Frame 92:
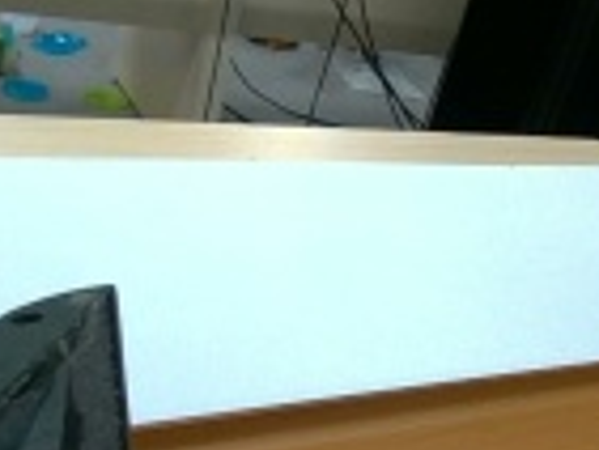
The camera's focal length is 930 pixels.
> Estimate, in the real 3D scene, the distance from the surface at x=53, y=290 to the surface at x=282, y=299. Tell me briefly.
Just about 9.9 centimetres.
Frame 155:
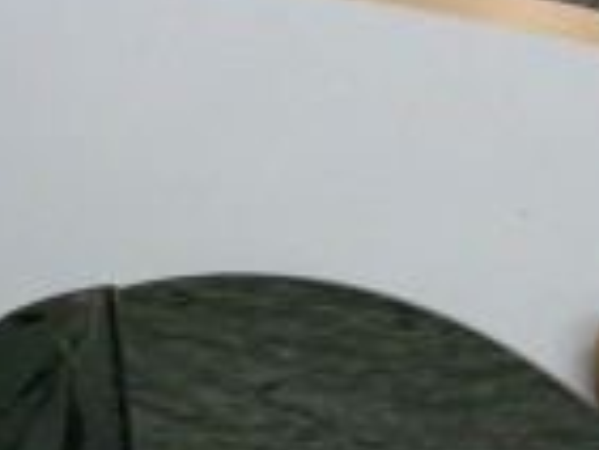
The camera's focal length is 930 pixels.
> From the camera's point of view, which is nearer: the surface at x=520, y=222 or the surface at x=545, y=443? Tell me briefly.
Pretty sure it's the surface at x=545, y=443.
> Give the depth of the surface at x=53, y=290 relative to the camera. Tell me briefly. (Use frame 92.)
39.9 centimetres, roughly.
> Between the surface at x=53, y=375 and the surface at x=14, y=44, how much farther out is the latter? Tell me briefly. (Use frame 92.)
220.0 centimetres more distance.
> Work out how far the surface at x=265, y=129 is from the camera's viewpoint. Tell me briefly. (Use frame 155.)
37.1 centimetres from the camera.
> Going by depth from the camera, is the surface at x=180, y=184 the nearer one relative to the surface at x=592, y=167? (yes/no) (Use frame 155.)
Yes.
